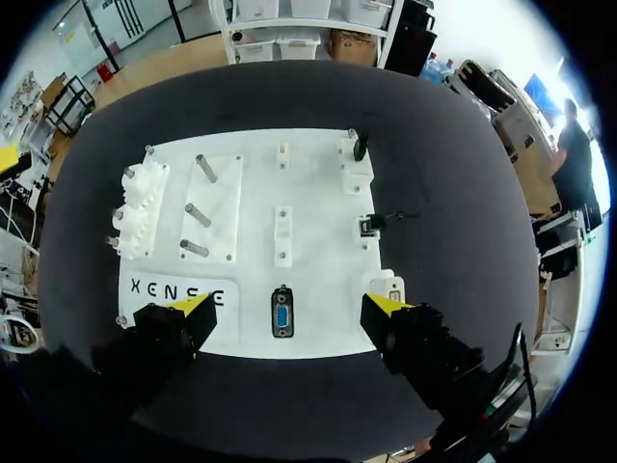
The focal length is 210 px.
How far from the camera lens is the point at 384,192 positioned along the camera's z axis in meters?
0.219

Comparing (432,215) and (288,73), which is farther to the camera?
(288,73)

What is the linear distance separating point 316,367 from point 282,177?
0.196 m

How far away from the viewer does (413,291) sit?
0.186m

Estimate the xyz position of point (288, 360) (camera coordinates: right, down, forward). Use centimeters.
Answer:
(-0.8, 12.8, 16.3)

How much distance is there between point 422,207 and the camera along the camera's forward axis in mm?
215

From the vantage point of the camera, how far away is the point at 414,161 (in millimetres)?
236

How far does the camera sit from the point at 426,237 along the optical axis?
204 mm

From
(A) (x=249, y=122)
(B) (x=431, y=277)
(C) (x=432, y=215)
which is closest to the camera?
(B) (x=431, y=277)

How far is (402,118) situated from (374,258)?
0.236 m

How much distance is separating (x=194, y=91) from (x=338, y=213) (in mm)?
331

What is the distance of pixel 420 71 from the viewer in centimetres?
102.3

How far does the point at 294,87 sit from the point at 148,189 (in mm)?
260

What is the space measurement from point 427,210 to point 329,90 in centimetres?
23.5

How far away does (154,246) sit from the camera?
0.185 meters

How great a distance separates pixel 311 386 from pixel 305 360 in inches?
1.28

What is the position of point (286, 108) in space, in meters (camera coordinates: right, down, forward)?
(-0.014, -0.166, 0.256)

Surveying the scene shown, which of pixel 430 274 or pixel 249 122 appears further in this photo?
pixel 249 122

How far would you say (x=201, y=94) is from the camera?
0.271 m

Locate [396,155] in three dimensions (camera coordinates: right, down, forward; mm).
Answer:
(132, -92, 237)

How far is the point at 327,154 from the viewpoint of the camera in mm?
223

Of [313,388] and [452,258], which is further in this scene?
[452,258]

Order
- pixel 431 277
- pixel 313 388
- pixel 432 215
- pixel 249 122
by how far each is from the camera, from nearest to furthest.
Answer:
pixel 313 388
pixel 431 277
pixel 432 215
pixel 249 122
